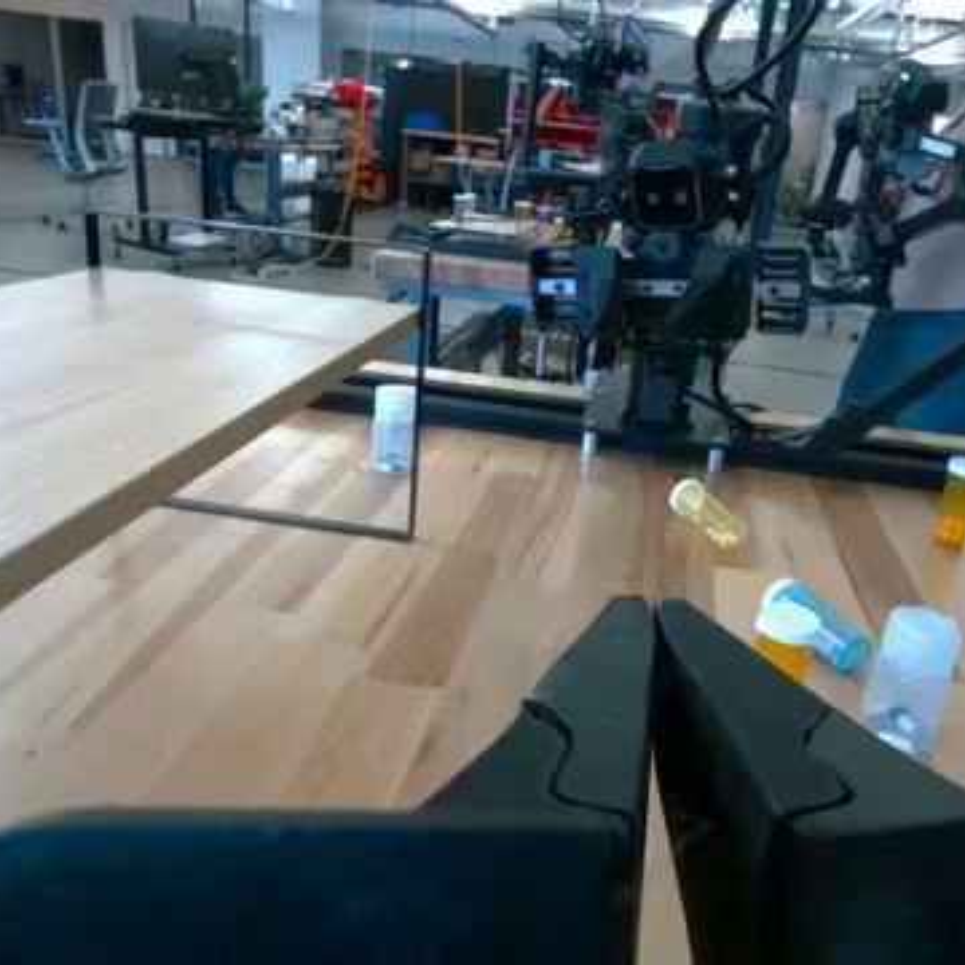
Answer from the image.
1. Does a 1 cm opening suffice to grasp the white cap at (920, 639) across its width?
nope
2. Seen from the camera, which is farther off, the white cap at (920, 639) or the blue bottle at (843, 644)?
the blue bottle
